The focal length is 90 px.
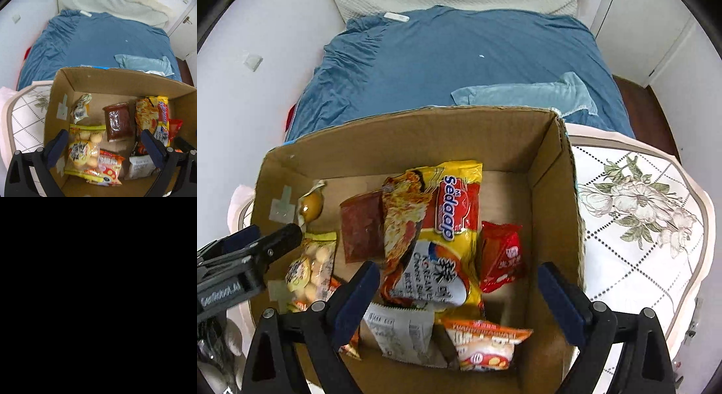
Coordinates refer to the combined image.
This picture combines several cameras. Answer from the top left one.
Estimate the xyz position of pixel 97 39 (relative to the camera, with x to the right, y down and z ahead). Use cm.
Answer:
(-1.6, -52.3, 70.4)

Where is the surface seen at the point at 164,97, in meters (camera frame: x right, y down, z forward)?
(0.186, -0.004, 0.214)

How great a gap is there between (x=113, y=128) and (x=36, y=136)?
0.200 meters

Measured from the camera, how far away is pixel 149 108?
0.667 feet

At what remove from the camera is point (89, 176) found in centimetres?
13.7

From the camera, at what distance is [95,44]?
2.268 feet

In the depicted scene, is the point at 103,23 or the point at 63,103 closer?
the point at 63,103

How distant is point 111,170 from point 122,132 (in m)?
0.094

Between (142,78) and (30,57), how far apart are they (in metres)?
0.825

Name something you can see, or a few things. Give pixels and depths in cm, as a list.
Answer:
- dark-red packet (117, 121): 21.4 cm
- box (118, 80): 16.9 cm

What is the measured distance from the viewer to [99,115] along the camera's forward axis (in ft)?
0.737

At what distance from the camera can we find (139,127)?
0.647ft

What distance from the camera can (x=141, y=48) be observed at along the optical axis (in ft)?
2.333

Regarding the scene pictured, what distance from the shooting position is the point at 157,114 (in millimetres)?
193

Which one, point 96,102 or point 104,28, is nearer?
point 96,102

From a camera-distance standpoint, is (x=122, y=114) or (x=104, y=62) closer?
(x=122, y=114)

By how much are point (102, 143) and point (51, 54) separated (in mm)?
731

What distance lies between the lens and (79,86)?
0.679 feet
